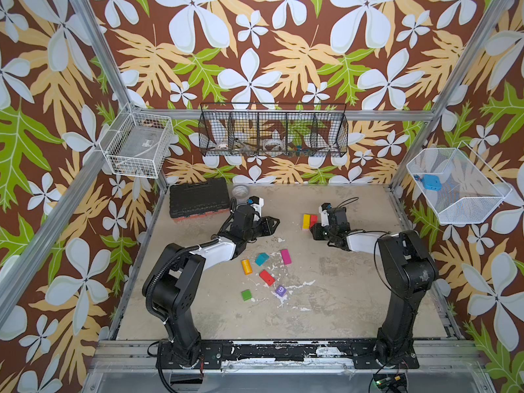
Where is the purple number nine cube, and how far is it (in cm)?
(281, 290), 87.6 cm
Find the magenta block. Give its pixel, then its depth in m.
(284, 252), 0.992 m
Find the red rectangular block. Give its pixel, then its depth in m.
(264, 274), 0.938 m
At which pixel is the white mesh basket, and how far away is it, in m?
(460, 189), 0.830 m
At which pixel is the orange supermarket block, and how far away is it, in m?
(246, 265), 0.946 m
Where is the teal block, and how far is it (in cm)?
(261, 258), 95.1 cm
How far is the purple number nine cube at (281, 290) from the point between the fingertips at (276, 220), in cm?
25.7
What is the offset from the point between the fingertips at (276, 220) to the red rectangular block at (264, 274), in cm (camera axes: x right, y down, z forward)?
-4.7, 21.1, 1.4
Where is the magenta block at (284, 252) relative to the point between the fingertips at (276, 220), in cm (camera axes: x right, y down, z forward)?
3.5, 13.6, 6.8
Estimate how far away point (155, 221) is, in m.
1.114
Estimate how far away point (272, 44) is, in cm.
77.1
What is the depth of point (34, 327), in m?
0.552
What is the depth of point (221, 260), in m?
0.648
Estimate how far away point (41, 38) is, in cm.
58.2
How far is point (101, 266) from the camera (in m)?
0.803
